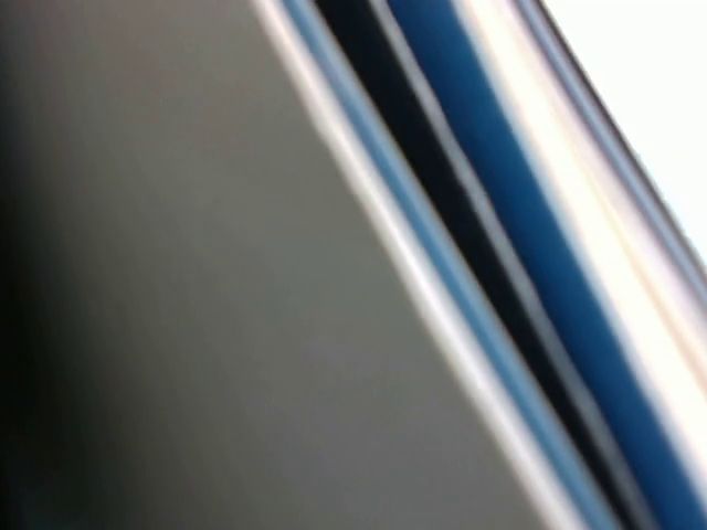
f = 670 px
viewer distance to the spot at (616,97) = 19.9 in.
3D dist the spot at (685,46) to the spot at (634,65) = 1.6 in.
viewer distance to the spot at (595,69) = 18.0 in.
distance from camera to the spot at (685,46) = 18.7 in.
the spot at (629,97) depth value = 20.2 in.
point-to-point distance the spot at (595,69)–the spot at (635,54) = 1.1 in.
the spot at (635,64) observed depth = 18.5 in.
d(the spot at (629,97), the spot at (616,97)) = 0.6 in.
